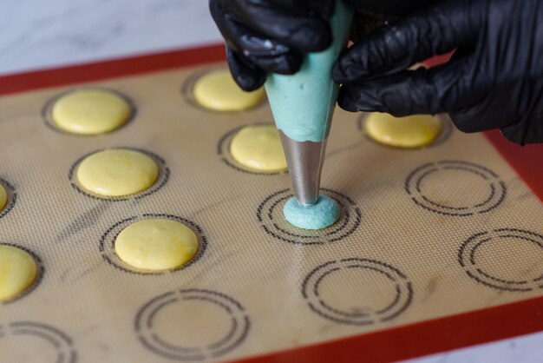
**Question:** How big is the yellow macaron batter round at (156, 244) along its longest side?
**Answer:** roughly 0.036 m

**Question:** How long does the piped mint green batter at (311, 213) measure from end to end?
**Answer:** roughly 0.025 m

